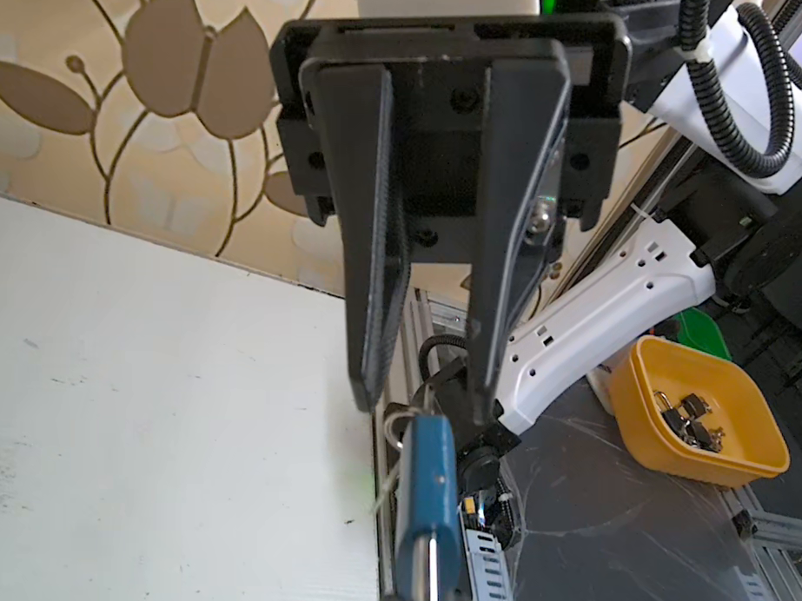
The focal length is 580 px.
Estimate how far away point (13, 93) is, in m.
0.608
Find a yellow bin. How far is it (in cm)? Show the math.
Location: (666, 368)
Opposite edges: (610, 387), (786, 448)
Size in the image = √((786 - 610)² + (448 - 387)²) = 186 px
Actual size ≈ 25.8 cm
Distance = focal length · actual size / size in the image = 580 · 25.8 / 186 = 80.5 cm
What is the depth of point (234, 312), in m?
0.629
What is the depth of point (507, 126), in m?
0.141
